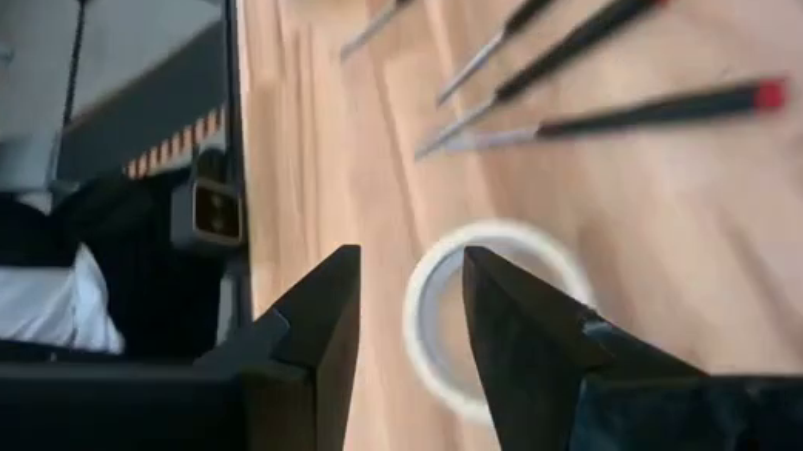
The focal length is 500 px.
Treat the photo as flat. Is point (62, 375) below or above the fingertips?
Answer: Below.
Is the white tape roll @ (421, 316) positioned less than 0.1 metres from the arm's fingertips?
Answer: Nope.
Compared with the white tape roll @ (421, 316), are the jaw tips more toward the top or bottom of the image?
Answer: Top.
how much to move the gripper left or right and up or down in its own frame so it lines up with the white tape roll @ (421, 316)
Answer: Right: 0.019 metres, down: 0.117 metres.
